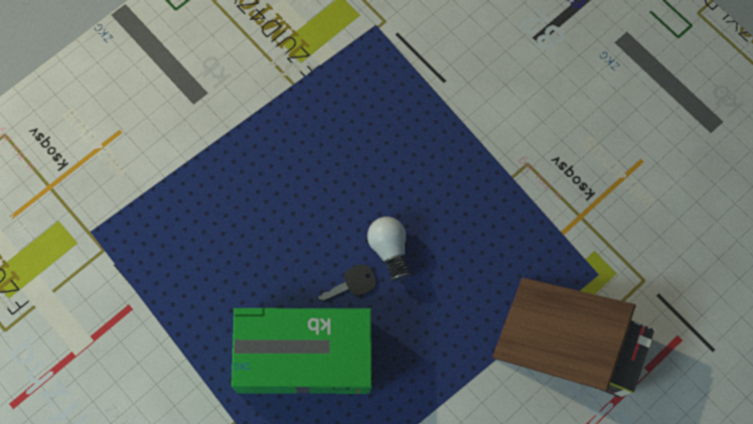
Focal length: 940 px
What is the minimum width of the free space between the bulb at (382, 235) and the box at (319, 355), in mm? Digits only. 34
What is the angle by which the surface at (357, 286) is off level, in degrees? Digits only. 0
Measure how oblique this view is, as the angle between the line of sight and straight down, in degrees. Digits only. 17
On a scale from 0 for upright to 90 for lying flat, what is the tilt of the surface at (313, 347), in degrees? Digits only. 90
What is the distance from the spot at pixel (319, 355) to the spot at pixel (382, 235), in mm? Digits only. 110
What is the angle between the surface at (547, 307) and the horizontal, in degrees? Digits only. 30
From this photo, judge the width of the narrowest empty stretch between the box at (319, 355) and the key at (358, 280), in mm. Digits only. 16
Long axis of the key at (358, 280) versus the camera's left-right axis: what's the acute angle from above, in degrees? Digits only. 26
